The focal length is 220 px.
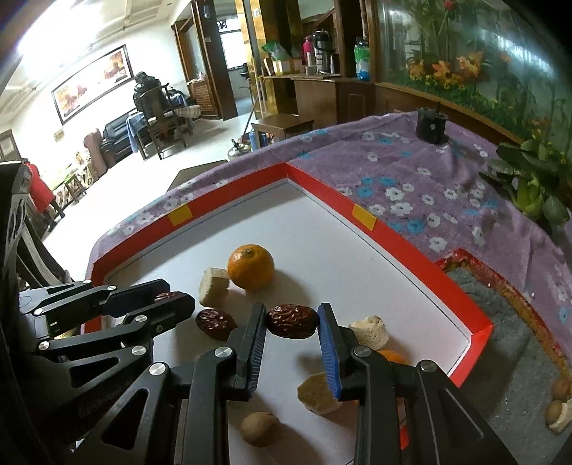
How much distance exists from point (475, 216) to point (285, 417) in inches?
11.08

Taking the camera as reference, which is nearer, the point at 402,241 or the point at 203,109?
the point at 402,241

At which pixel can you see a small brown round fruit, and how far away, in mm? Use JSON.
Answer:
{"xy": [259, 428], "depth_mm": 84}

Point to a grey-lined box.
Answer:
[514, 321]

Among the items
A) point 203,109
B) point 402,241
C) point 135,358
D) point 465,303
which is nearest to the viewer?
point 135,358

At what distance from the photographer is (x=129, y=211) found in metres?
1.684

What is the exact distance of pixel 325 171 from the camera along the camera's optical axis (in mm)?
273

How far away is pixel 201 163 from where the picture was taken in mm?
2032

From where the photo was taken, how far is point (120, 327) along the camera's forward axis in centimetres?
8.4

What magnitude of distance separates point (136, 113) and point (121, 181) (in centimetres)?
102.7

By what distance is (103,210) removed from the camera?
185.1cm

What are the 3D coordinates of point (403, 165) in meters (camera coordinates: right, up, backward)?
(0.166, 0.129, -0.270)

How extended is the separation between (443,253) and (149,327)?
9.19 inches

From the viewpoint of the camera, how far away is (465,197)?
0.215m

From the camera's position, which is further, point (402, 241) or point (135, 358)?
point (402, 241)

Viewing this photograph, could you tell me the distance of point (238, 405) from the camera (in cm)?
10.9

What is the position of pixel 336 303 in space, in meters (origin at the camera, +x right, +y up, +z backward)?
(0.034, -0.034, -0.148)

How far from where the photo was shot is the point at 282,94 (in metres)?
1.643
